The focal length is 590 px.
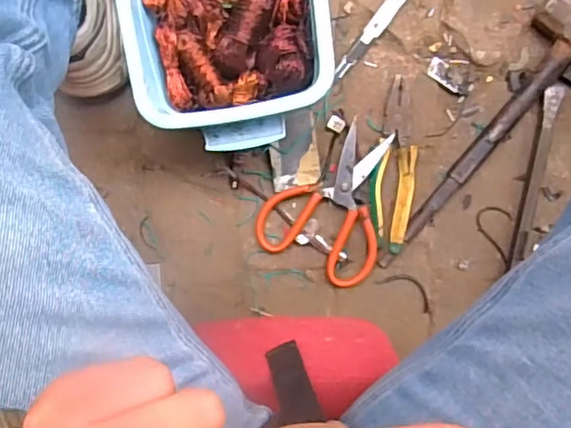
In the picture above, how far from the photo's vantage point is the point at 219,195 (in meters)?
0.730

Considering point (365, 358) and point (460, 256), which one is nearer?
point (365, 358)

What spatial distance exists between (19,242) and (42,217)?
1.9cm

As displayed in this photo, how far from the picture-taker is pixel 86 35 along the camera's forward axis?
631 millimetres

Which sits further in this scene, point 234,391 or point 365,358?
point 365,358

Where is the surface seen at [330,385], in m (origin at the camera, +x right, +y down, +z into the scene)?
(0.041, 0.158, 0.549)

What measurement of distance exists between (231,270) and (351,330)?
0.181m

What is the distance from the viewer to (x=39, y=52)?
37.4 cm

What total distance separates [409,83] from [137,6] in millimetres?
317

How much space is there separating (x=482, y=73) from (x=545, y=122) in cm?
9.1

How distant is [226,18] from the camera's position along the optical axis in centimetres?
60.8

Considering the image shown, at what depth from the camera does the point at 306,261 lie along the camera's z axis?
733 millimetres

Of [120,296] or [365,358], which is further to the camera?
[365,358]

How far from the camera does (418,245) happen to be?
0.726m

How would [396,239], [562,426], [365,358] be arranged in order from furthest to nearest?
[396,239]
[365,358]
[562,426]

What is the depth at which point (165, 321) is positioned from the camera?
40.5 cm

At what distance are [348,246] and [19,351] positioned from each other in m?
0.455

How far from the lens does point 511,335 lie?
36.9 centimetres

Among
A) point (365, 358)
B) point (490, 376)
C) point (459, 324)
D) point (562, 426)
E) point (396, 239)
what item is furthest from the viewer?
point (396, 239)

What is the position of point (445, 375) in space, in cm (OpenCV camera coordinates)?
(10.8, 10.9, 40.5)

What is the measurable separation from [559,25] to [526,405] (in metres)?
0.464

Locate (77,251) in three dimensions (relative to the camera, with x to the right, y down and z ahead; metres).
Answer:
(-0.121, 0.022, 0.341)

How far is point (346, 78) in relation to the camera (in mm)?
704
